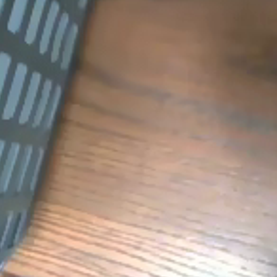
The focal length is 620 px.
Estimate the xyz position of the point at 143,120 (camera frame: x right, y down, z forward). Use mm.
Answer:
(1, -11, 383)

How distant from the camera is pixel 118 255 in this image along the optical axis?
14.92 inches

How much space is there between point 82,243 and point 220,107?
118mm

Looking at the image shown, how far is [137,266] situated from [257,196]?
0.081 metres

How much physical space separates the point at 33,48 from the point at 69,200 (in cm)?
12.8

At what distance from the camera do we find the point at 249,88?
1.221 feet

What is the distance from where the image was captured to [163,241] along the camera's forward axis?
374 millimetres

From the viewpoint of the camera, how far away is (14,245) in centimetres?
36.6

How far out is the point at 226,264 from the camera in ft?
1.200

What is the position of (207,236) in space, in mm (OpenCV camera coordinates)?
(38, 56, 369)

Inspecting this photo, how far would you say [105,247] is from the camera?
0.381 meters

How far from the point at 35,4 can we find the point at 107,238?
16.4cm

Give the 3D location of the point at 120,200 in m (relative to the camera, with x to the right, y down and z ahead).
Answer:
(-0.013, 0.037, 0.382)

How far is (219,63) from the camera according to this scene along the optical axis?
0.377 m

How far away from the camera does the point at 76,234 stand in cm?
38.5

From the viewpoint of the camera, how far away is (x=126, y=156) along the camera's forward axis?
38.4 centimetres
